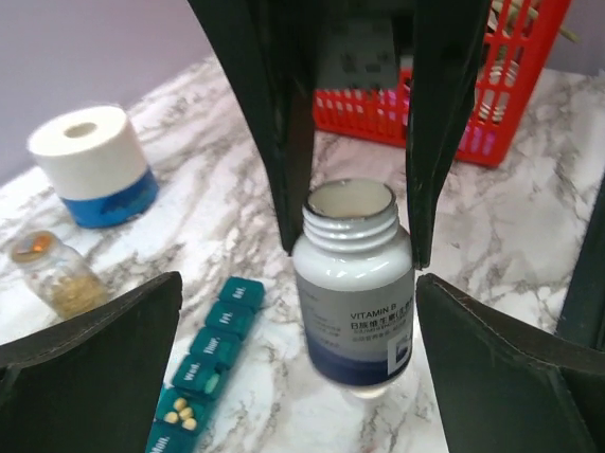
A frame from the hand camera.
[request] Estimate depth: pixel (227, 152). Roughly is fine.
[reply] 59 cm.
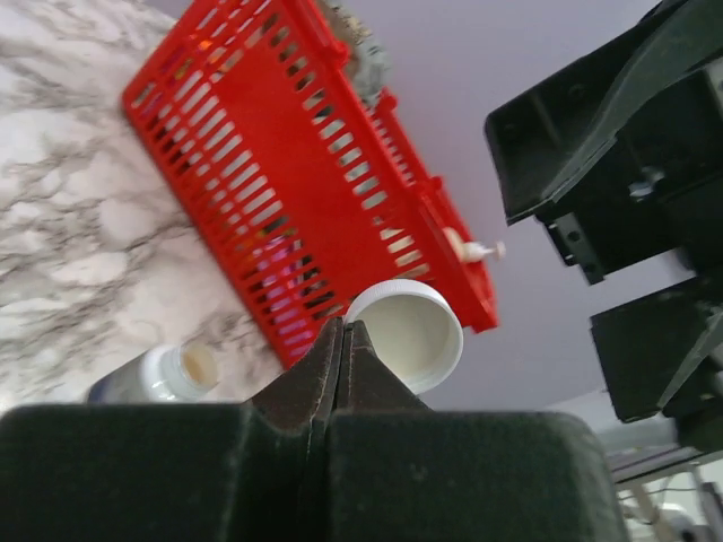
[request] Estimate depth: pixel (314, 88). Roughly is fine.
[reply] 41 cm.
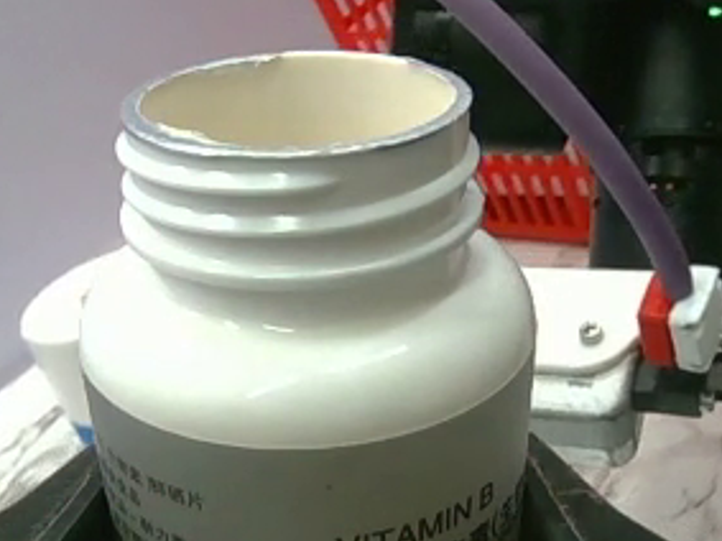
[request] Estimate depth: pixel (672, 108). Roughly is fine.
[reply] 30 cm.
